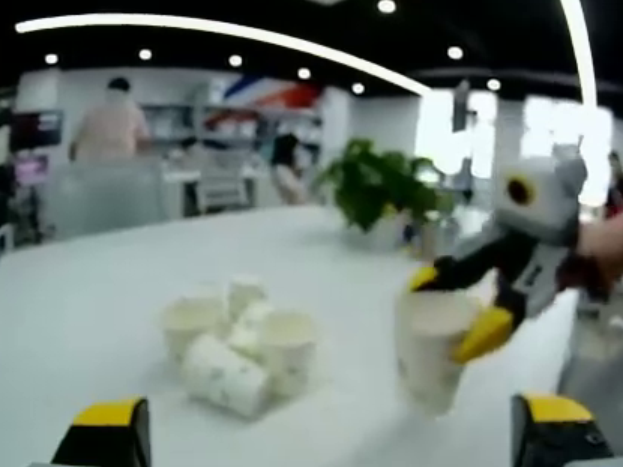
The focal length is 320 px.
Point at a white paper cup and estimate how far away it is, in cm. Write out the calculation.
Location: (287, 331)
Endpoints: (288, 311), (288, 395)
Span in the image = 395 − 311 = 84 px
True span ≈ 9.6 cm
Distance from the camera = focal length × true span / span in the image = 320 × 9.6 / 84 = 36.6 cm
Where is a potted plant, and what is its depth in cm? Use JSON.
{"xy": [382, 195], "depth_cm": 81.0}
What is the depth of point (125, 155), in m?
1.952
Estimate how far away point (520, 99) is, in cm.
414.6
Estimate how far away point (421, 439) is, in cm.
28.5
